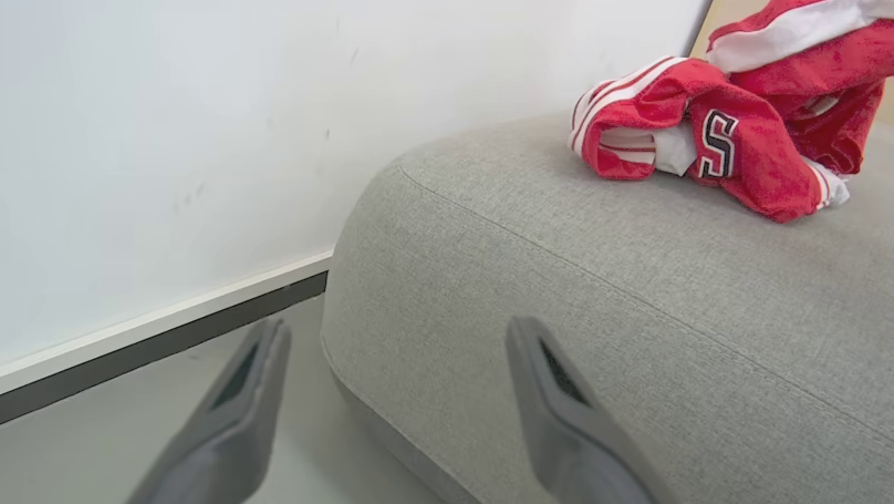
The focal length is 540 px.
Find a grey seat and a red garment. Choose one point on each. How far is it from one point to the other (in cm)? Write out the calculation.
Grey seat: pixel (822, 358), depth ≈ 30.5 cm
Red garment: pixel (749, 161), depth ≈ 38.4 cm
Offset in the image plane ≈ 13.3 cm
Depth offset = 38.4 - 30.5 = 7.9 cm
Straight-line distance = sqrt(offset in the image plane^2 + depth offset^2) = sqrt(13.3^2 + 7.9^2) = 15.5 cm
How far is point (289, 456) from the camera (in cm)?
58.4
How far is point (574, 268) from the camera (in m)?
0.370
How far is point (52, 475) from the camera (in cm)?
51.8
